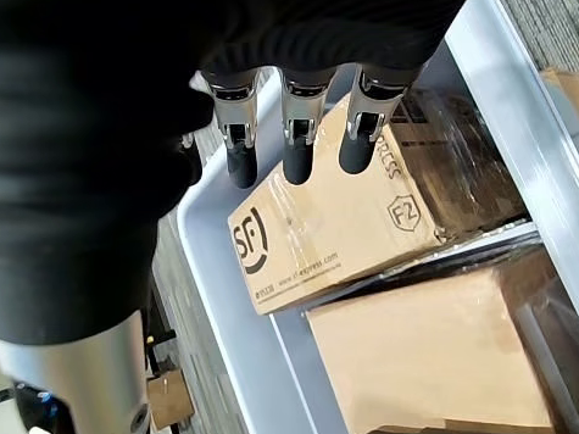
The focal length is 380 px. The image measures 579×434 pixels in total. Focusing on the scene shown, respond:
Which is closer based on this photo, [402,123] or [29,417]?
[29,417]

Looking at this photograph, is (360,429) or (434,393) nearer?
(434,393)

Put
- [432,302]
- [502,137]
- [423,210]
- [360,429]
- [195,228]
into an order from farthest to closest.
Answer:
1. [195,228]
2. [360,429]
3. [432,302]
4. [423,210]
5. [502,137]

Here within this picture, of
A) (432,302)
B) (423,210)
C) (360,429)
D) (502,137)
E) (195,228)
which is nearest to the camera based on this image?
(502,137)

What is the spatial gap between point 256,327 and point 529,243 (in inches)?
12.33

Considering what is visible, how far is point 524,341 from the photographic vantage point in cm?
27.1

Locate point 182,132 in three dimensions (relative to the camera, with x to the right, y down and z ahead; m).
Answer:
(-0.017, -0.013, 0.061)

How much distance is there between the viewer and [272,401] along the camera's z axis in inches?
18.10

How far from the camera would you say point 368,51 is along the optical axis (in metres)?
0.087

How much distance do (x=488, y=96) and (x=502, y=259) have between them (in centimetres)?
14.8

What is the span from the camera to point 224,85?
0.419ft

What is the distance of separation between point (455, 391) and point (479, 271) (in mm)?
107

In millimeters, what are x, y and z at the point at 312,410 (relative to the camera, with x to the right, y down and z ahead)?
(29, 242, 470)

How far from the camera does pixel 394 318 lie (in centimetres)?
35.3

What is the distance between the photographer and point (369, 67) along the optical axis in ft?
0.382

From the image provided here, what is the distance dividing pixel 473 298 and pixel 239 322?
28.5 cm

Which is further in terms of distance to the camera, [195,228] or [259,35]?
[195,228]

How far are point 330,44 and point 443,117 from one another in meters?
0.271

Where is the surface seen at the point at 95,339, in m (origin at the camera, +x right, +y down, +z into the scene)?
(-0.032, 0.020, 0.061)

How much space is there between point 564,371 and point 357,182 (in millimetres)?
203

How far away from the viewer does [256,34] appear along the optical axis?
0.233ft

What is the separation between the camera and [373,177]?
310mm

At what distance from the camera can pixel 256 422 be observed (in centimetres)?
44.7
